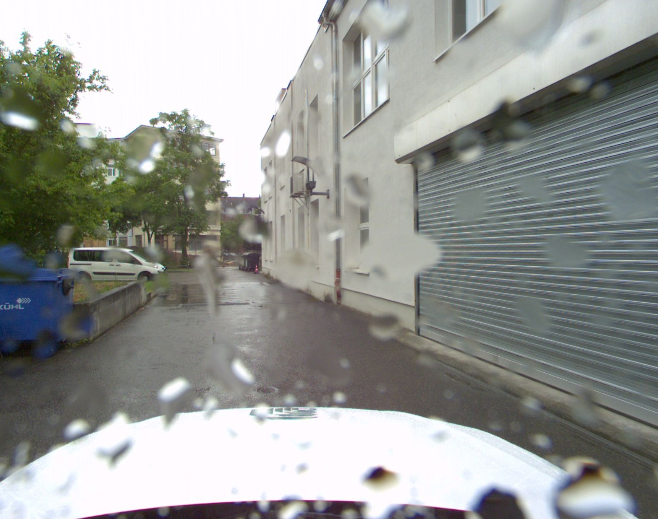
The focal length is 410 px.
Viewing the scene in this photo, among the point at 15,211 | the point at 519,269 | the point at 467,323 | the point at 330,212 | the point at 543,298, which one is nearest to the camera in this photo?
the point at 543,298

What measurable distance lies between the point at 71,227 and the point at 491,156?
35.4ft

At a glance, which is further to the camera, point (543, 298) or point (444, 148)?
point (444, 148)

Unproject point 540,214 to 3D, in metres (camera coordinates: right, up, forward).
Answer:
(2.43, 0.53, 5.15)

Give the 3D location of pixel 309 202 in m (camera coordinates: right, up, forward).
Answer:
(-0.82, 2.05, 14.83)

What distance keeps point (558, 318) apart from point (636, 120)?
6.88 feet

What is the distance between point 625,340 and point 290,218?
47.4 ft

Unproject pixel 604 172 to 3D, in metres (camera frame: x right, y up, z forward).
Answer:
(2.64, 0.84, 4.36)

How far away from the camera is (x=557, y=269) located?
4882 mm

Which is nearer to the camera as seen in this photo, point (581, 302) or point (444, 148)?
point (581, 302)

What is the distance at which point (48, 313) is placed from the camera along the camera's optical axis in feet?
18.0

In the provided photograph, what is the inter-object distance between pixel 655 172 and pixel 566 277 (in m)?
1.31

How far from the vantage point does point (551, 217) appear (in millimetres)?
4945

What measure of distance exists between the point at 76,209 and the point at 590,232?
11.2 metres

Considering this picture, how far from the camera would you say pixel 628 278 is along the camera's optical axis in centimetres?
418

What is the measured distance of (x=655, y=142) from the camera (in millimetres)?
3890

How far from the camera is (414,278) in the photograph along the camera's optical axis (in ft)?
25.8

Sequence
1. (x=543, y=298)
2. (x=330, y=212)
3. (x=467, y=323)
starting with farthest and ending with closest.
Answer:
1. (x=330, y=212)
2. (x=467, y=323)
3. (x=543, y=298)

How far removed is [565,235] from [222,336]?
550 cm

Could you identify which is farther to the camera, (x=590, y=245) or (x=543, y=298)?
(x=543, y=298)

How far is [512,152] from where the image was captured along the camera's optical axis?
17.8 ft

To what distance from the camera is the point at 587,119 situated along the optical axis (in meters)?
4.53

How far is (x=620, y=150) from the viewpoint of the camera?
165 inches
